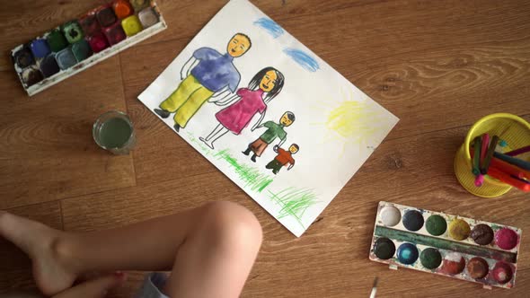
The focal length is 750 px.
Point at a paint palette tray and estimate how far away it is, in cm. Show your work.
Location: (446, 244)
Edge pixels: (375, 230), (516, 260)
Span in the image = √((516 − 375)² + (260 − 230)²) = 144 px
Physical span ≈ 20.3 cm
Depth = focal length × physical span / span in the image = 750 × 20.3 / 144 = 105.7 cm
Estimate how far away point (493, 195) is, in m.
1.05
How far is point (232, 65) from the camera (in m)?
1.09
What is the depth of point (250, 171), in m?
1.07
